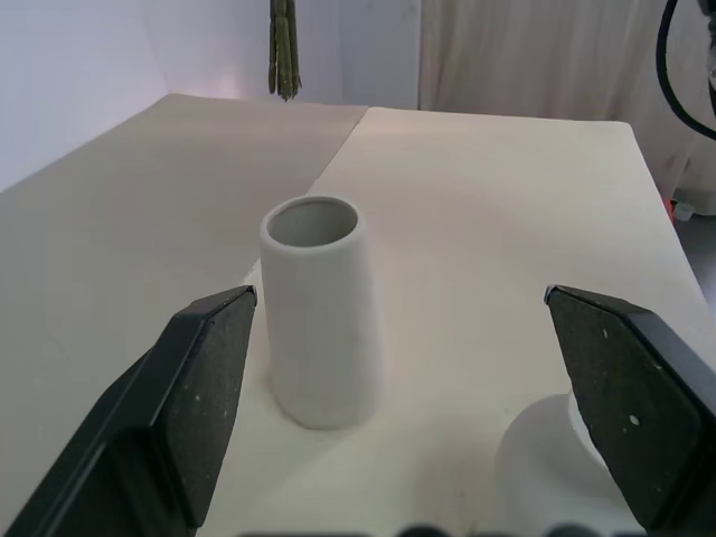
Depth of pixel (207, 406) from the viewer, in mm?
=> Its depth is about 72 mm.
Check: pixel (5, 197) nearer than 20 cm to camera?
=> No
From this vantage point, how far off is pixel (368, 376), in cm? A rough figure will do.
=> Roughly 29 cm.
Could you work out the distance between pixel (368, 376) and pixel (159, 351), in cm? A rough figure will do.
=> Looks like 24 cm.
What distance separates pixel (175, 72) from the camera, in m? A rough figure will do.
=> Close to 0.88 m.
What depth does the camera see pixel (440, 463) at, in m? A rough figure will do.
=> 0.26 m from the camera.
